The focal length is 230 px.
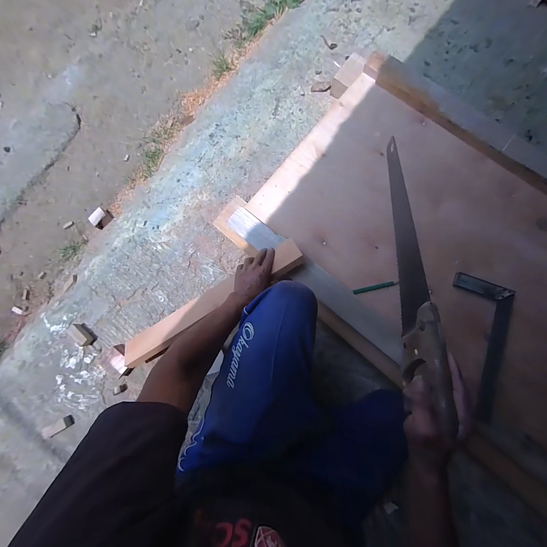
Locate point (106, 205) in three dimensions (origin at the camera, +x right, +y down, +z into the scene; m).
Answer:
(-0.673, -0.274, 0.939)

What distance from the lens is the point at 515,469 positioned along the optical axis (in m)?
0.588

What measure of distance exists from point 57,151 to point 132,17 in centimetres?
74.3

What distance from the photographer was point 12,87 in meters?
1.109

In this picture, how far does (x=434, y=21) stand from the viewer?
824 millimetres

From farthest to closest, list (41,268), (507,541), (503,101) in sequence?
(41,268) > (503,101) > (507,541)

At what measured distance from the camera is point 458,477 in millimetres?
660

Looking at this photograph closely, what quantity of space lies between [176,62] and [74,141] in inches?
21.44

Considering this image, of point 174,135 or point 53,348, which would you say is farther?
point 174,135

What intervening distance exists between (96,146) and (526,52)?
1602 mm

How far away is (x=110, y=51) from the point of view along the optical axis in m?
1.046

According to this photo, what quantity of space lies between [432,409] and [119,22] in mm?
1814

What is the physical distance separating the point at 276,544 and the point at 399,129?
95.0cm

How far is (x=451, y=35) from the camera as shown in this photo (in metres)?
0.816

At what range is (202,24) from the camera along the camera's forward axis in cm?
102.0

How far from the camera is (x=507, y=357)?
2.046 ft

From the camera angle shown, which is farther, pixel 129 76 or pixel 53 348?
pixel 129 76

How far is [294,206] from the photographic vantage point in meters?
0.710

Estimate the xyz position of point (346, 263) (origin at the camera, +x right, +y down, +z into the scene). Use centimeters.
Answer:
(21.4, -3.0, 68.5)

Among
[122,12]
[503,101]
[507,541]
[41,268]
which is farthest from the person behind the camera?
[122,12]

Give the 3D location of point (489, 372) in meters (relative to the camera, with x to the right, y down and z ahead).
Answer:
(0.569, 0.260, 0.615)

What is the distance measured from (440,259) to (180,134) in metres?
1.017

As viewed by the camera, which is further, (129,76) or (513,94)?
(129,76)
